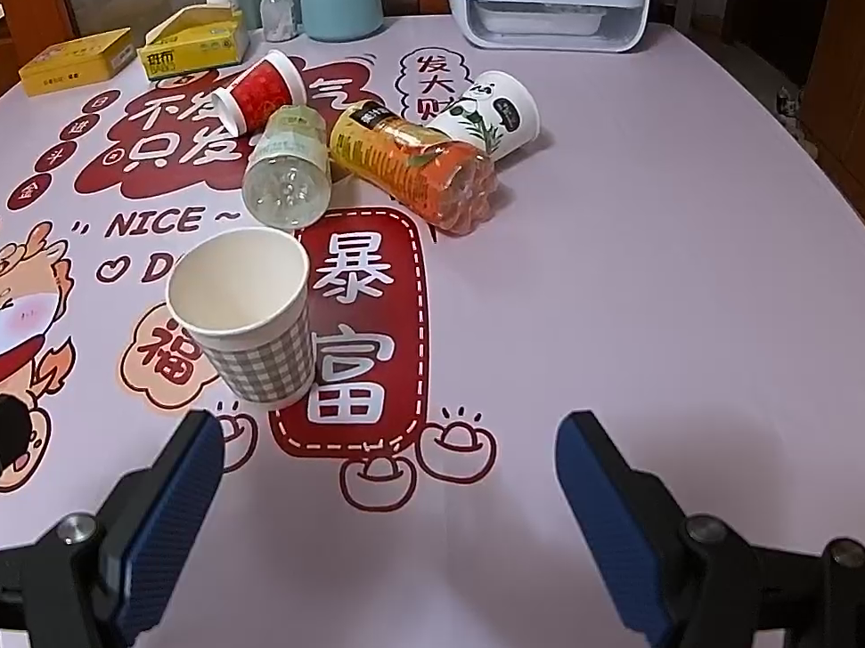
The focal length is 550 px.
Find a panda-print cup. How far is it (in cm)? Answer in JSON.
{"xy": [493, 116], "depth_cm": 41.6}
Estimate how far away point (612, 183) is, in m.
0.436
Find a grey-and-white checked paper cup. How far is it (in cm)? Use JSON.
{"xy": [236, 292], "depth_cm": 28.9}
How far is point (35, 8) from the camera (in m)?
0.731
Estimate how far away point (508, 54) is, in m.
0.634
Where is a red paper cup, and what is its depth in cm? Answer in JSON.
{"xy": [271, 84], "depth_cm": 49.8}
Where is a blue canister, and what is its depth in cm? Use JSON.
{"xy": [340, 3], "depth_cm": 65.4}
